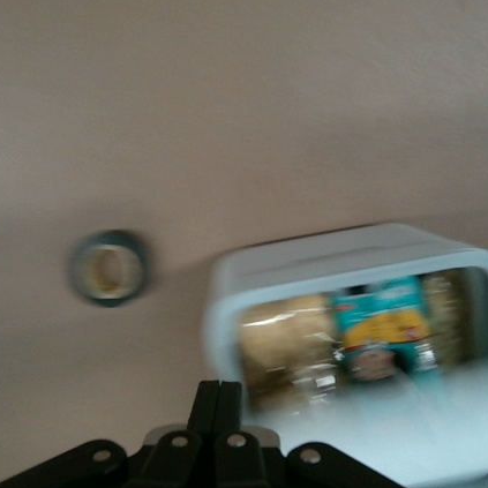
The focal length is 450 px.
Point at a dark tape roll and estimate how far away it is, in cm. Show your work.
Location: (109, 264)
Edge pixels: (69, 268), (147, 268)
Apparent size = 147 - 69 = 78 px
Real size: about 5.4 cm
Depth = focal length * real size / apparent size = 450 * 5.4 / 78 = 31.2 cm
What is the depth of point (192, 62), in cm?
28.8
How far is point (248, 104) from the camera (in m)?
0.296
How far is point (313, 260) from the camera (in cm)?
24.8
